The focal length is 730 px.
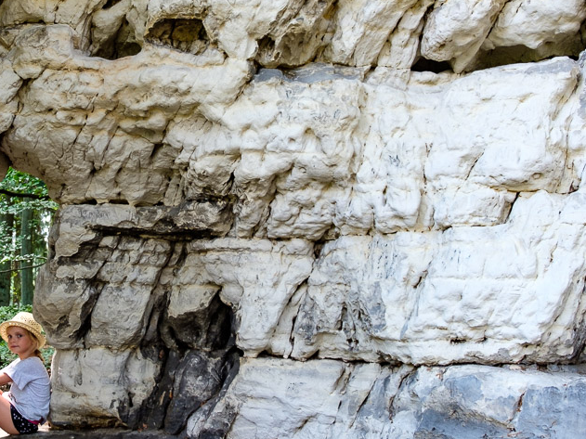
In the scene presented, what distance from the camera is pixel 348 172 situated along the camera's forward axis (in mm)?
5416

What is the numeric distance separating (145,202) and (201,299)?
3.09 ft

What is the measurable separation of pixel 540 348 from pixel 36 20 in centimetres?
430

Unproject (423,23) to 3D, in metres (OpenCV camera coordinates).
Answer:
(1.00, -1.51, 5.68)

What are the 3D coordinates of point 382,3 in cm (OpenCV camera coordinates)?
(66, -163, 551)

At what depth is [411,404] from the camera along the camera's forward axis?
15.9 ft

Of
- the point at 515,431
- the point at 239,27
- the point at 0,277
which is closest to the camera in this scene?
the point at 515,431

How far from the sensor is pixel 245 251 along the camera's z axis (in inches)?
230

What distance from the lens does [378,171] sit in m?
5.37

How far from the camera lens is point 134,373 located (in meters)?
6.18

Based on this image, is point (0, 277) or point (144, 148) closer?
point (144, 148)

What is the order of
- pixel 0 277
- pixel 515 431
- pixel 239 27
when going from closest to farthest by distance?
pixel 515 431
pixel 239 27
pixel 0 277

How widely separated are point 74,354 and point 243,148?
7.89 feet

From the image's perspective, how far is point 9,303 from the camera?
1178 cm

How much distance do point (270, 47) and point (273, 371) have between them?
2.50 metres

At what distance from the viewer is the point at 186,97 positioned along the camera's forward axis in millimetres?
5511

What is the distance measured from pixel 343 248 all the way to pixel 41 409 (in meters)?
2.86

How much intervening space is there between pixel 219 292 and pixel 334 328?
3.57 ft

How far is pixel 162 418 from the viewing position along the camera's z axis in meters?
6.08

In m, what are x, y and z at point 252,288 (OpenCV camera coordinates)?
(-0.33, 0.54, 5.77)

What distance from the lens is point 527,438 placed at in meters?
4.19

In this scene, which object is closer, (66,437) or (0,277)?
(66,437)

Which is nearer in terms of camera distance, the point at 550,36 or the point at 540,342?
the point at 540,342
